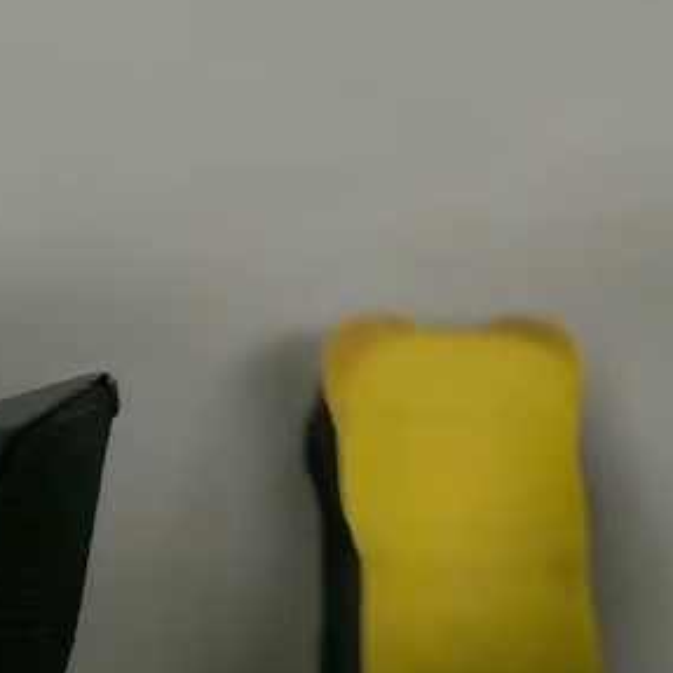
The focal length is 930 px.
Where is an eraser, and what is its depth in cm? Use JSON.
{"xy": [470, 585], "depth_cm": 11.5}
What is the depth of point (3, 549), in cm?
7.2
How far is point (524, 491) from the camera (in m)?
0.12
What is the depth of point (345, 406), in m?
0.12
